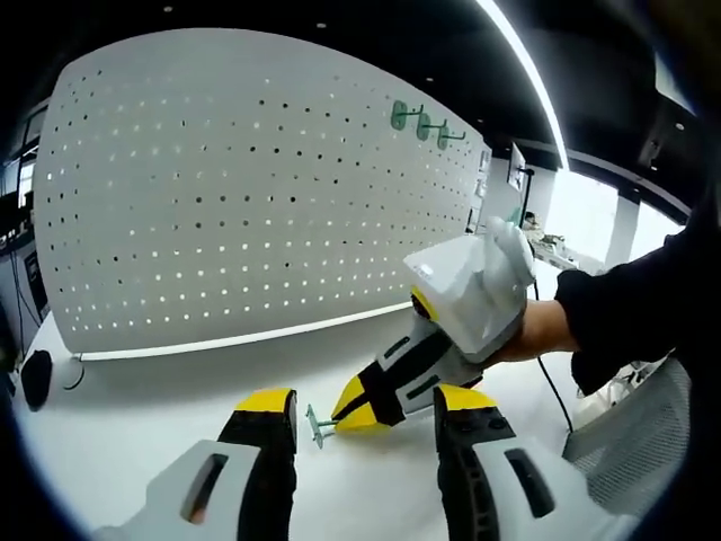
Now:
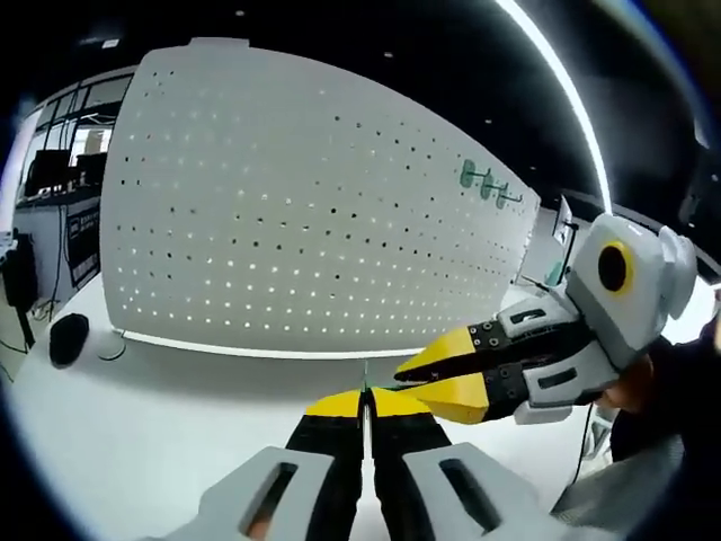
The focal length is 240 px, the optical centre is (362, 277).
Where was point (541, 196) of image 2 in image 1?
[490, 146]
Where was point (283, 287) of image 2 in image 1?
[235, 266]
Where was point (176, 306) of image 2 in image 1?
[129, 312]
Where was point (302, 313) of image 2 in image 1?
[260, 290]
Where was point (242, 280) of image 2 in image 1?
[192, 267]
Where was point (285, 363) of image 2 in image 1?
[254, 347]
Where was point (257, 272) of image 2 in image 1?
[205, 255]
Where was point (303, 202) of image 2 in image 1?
[240, 174]
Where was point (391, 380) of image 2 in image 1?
[365, 342]
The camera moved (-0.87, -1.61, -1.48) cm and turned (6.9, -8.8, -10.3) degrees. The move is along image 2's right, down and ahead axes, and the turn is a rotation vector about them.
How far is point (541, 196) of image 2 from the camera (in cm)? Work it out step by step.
Match in image 1: (490, 146)
Lens distortion: too large to triangulate
Depth ≈ 391.8 cm
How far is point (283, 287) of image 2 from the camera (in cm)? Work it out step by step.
Match in image 1: (235, 266)
Lens distortion: too large to triangulate
Depth ≈ 26.9 cm
